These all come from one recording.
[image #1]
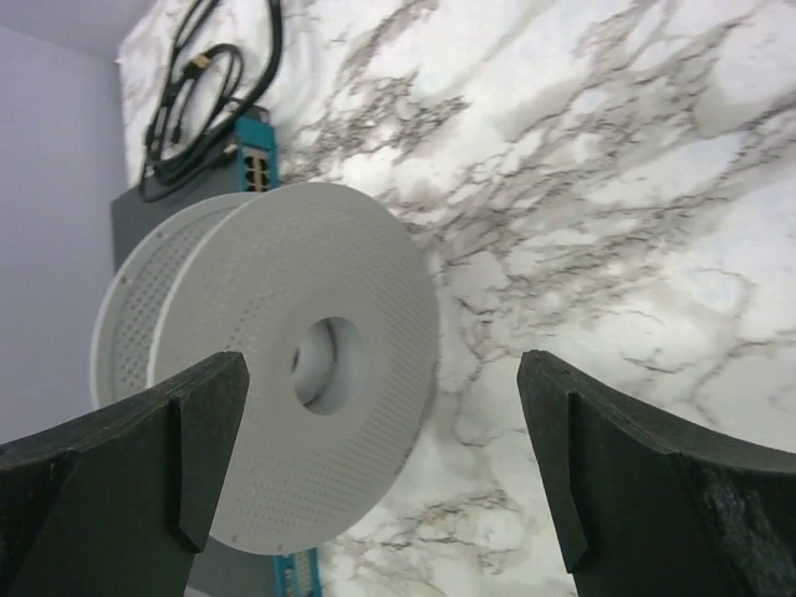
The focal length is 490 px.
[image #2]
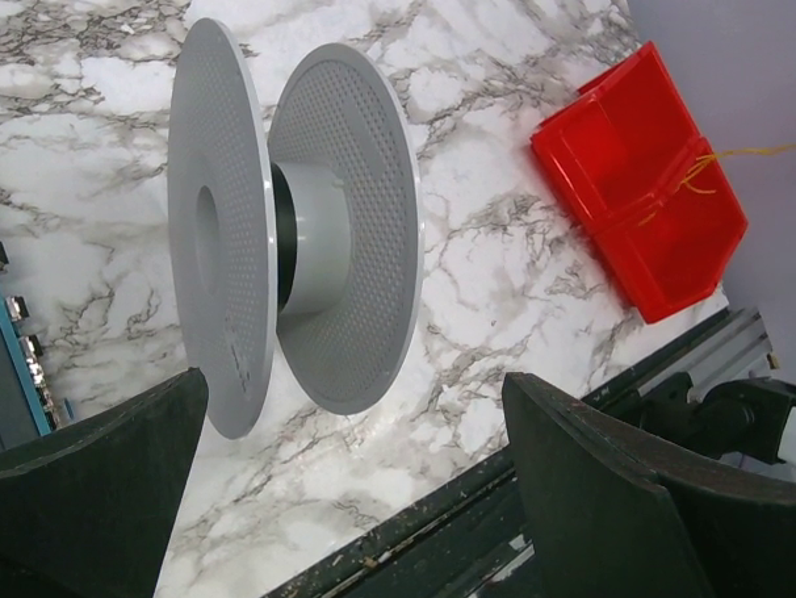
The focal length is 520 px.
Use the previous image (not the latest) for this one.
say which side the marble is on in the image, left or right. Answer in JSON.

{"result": "right"}

